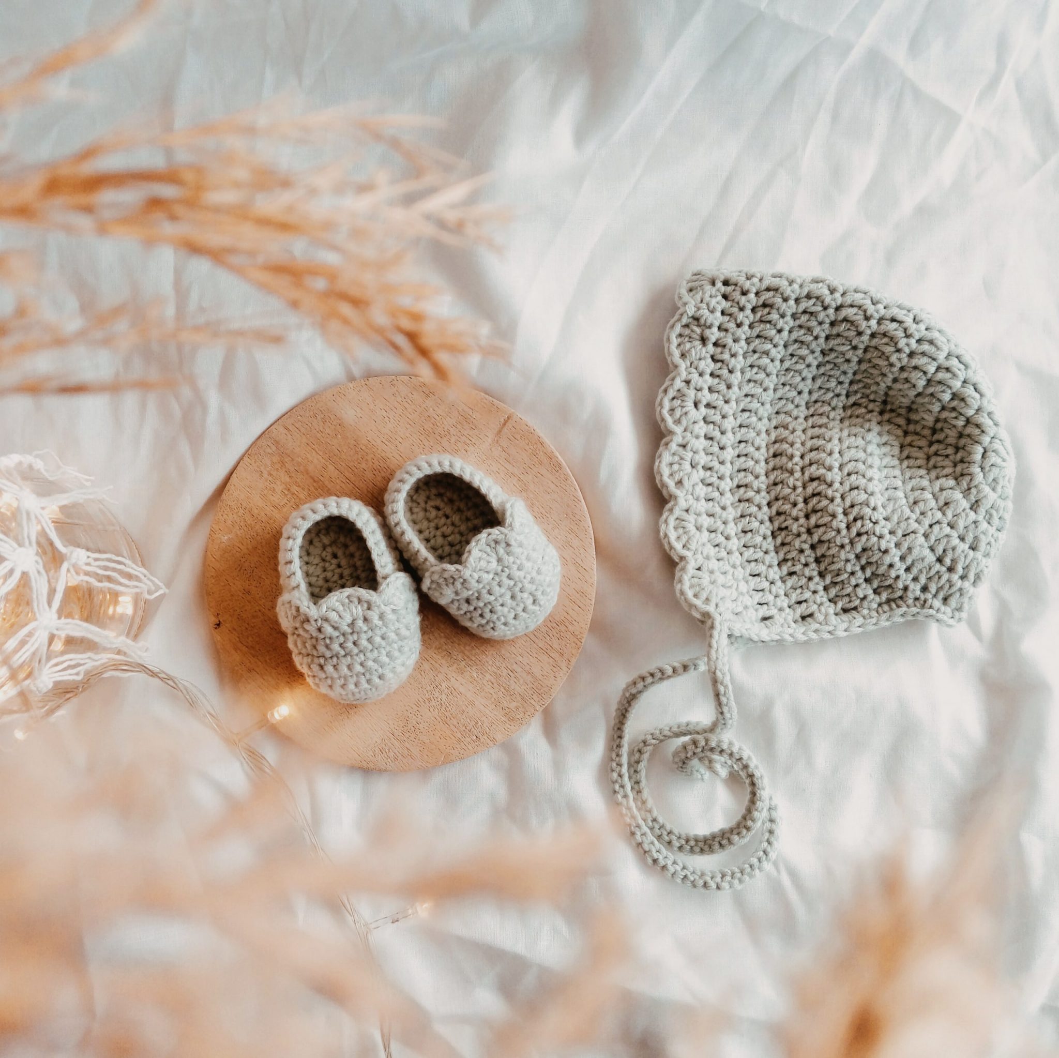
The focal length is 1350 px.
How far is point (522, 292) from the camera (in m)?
0.635
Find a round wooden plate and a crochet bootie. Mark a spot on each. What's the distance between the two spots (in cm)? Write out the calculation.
Round wooden plate: pixel (450, 654), depth ≈ 63.1 cm
Crochet bootie: pixel (346, 601), depth ≈ 59.3 cm
Offset across the image ≈ 5.1 cm
Depth offset = 63.1 − 59.3 = 3.8 cm
Total distance = √(offset across the image² + depth offset²) = √(5.1² + 3.8²) = 6.4 cm
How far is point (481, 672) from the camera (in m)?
0.631
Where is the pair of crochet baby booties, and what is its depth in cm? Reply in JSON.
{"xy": [382, 598], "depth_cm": 59.9}
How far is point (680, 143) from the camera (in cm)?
64.3
